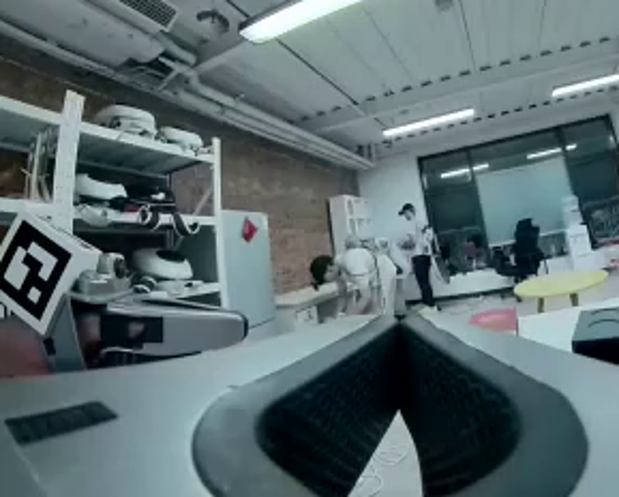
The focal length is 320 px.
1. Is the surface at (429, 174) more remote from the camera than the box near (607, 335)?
yes
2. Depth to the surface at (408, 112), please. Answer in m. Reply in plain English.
The surface at (408, 112) lies at roughly 4.18 metres from the camera.
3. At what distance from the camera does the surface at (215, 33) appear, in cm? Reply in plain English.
The distance between the lens and the surface at (215, 33) is 232 centimetres.
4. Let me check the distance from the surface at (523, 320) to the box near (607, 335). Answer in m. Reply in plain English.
Taking depth into account, the surface at (523, 320) and the box near (607, 335) are 0.51 metres apart.
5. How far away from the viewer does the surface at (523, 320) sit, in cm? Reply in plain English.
From where the picture was taken, the surface at (523, 320) is about 107 centimetres away.
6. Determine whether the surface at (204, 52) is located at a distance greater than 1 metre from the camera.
yes
